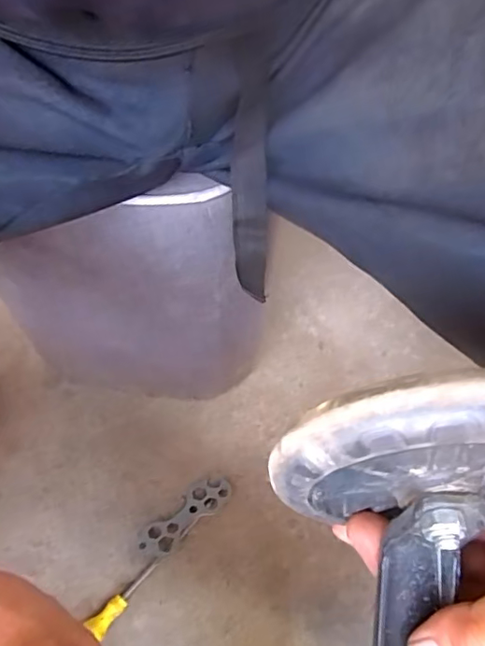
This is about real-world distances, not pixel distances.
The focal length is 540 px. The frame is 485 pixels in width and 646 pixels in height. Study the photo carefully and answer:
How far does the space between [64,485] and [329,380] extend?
34.9 cm

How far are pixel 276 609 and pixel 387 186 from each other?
1.401 feet

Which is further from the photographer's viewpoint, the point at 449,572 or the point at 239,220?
the point at 239,220

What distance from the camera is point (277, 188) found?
0.376 m

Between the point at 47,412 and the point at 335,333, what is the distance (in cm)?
39.3

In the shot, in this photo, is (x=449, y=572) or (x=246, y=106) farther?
(x=246, y=106)

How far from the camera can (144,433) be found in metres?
0.652

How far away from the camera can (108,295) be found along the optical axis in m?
0.502

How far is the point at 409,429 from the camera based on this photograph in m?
0.133

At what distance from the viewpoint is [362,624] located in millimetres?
505

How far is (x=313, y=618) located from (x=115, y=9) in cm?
52.9

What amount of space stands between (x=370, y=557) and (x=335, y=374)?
0.514 m

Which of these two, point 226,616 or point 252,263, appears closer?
point 252,263

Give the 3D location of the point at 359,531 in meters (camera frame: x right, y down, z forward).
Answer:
(0.043, 0.076, 0.186)

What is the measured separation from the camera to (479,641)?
151 millimetres

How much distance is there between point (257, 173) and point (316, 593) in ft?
1.383

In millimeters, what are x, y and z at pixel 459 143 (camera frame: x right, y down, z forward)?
(114, -93, 293)

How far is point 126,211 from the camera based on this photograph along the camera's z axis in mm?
427

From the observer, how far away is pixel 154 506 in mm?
595

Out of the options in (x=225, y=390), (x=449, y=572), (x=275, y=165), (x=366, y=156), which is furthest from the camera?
(x=225, y=390)

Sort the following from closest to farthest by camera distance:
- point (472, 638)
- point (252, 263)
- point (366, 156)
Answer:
1. point (472, 638)
2. point (366, 156)
3. point (252, 263)

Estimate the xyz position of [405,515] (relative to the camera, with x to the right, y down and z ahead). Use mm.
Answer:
(51, 61, 161)

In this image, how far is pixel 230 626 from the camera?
516 mm
